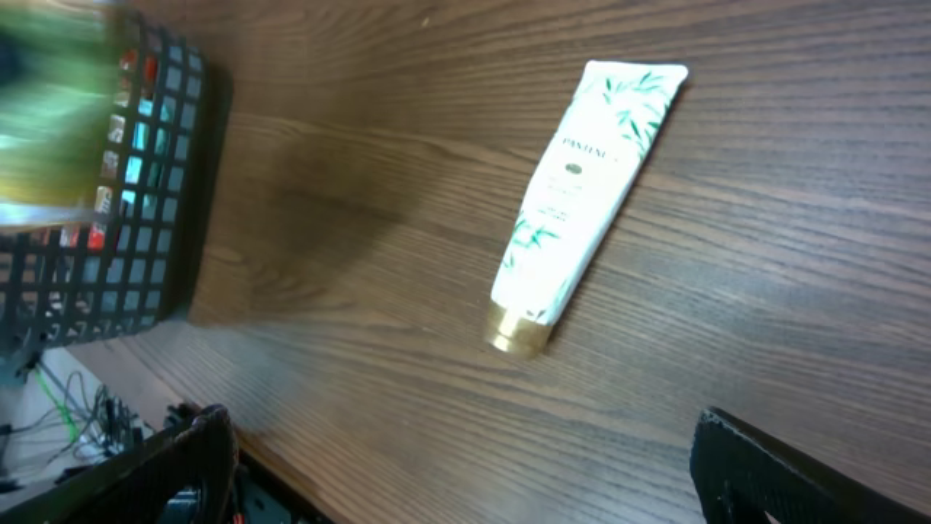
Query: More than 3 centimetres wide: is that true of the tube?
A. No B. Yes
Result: B
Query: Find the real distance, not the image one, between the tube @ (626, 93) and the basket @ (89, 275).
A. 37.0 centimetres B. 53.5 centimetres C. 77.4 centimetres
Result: B
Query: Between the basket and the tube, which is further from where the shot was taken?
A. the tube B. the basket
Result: B
